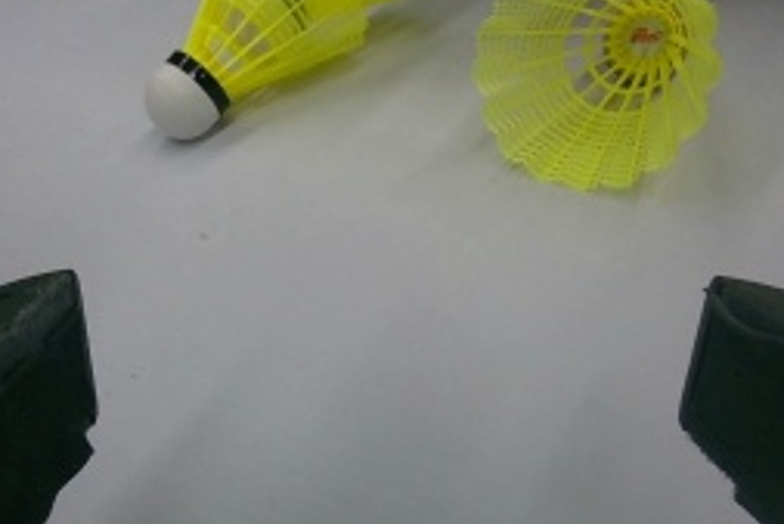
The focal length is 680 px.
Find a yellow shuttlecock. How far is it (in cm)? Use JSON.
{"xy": [599, 69], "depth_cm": 21.4}
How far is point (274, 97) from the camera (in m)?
0.26
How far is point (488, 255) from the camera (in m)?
0.19
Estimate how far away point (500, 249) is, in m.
0.19
